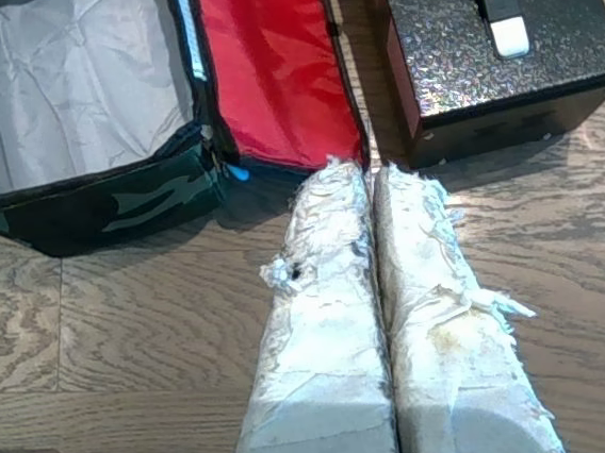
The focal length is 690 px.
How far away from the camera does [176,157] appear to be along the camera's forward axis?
0.503m

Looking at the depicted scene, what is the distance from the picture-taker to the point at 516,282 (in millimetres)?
613

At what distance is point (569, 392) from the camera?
59.1 cm

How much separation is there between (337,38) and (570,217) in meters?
0.276

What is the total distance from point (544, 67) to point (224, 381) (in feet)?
1.220

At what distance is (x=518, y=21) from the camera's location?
0.504 m

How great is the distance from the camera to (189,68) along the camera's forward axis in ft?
1.676

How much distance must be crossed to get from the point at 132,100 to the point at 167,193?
0.503ft

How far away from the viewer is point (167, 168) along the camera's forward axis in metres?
0.511

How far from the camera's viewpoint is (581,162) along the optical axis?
0.629m

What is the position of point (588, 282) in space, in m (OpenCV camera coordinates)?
(0.254, 0.050, 0.608)

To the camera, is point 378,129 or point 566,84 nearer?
point 566,84

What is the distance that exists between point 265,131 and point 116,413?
0.285 m

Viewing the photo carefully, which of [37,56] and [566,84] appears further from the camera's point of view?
[37,56]

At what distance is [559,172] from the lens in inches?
24.71

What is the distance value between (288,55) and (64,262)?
0.928ft

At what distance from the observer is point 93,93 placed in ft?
2.186

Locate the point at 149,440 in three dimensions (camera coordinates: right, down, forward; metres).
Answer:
(-0.135, 0.189, 0.609)

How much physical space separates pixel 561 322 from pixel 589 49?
9.36 inches

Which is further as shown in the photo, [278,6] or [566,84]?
[278,6]

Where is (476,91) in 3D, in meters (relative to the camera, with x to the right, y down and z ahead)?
(0.128, -0.099, 0.505)
